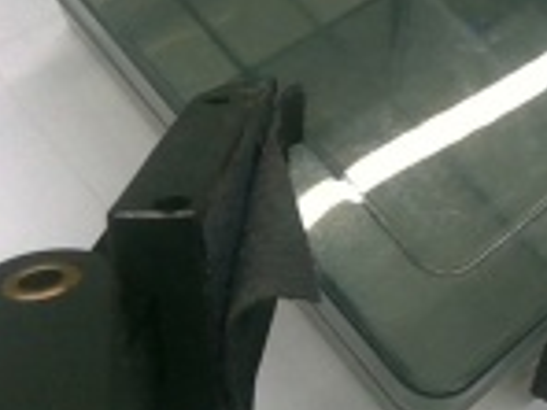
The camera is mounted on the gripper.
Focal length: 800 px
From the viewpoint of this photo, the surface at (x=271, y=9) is 14.4 cm away.
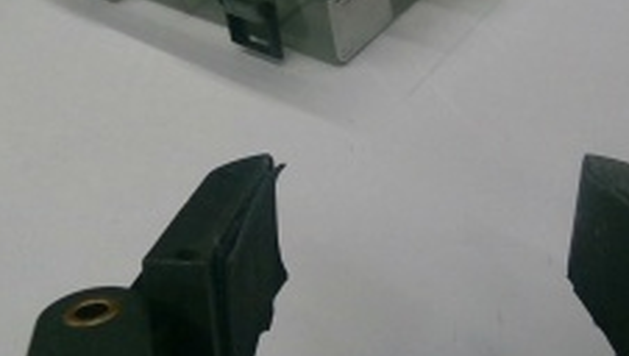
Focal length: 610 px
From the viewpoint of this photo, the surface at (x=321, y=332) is 16.3 cm away.
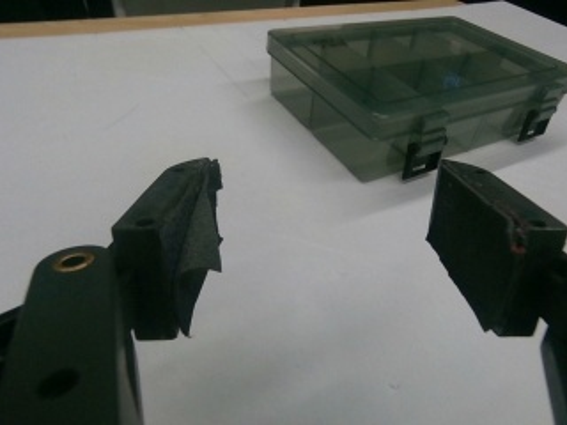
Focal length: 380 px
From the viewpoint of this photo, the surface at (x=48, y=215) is 19.2 cm away.
